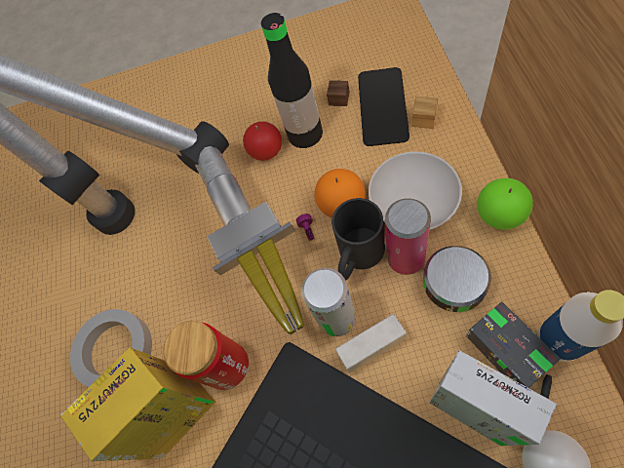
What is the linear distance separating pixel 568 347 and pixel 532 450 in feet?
0.390

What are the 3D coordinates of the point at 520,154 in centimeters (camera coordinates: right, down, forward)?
(52.4, -20.0, 118.1)

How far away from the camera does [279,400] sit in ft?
1.990

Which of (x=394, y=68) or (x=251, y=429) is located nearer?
(x=251, y=429)

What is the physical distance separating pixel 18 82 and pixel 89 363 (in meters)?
0.385

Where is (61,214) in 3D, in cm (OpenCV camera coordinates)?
(-42.9, -3.3, 80.4)

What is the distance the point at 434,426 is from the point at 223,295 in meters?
0.336

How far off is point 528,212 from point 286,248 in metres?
0.341

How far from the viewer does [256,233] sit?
58.6cm

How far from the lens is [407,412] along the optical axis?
0.576 m

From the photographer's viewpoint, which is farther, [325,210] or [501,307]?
[325,210]

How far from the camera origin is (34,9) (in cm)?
208.0

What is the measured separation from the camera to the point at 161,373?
1.726ft

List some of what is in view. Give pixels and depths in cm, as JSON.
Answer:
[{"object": "phone", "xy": [383, 107], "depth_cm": 77.7}, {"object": "cube", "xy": [424, 112], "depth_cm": 72.7}, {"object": "box", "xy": [492, 403], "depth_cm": 42.0}, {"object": "bottle", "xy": [291, 85], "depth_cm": 64.9}]

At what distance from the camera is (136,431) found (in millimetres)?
503

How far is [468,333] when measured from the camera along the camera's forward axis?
59.6cm

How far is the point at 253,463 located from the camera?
1.904 feet

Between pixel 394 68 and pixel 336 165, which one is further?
pixel 394 68
